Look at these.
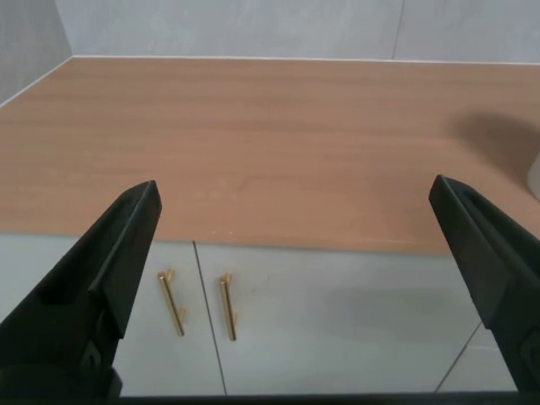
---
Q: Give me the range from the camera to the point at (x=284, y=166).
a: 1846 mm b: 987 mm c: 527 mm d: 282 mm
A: c
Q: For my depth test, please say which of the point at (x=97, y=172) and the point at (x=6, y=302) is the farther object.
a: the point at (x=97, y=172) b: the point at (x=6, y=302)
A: b
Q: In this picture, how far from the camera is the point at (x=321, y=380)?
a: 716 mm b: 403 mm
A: a
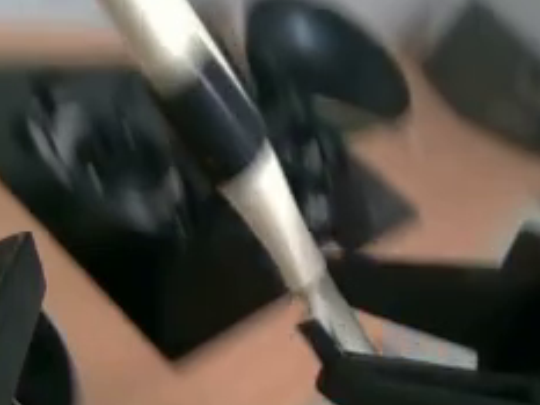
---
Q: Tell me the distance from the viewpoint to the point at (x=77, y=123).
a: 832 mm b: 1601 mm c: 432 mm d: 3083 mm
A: a
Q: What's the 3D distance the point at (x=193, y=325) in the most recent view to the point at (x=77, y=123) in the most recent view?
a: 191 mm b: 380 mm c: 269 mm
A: c
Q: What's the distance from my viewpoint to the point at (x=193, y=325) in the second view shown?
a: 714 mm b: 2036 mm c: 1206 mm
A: a
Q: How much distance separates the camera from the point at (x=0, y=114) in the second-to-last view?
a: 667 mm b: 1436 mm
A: a
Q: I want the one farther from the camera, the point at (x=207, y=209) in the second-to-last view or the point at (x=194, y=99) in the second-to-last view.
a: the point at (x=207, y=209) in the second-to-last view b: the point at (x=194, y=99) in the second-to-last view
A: b
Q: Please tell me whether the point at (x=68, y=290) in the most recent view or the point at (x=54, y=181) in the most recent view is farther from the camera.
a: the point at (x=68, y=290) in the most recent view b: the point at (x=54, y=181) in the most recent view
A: b
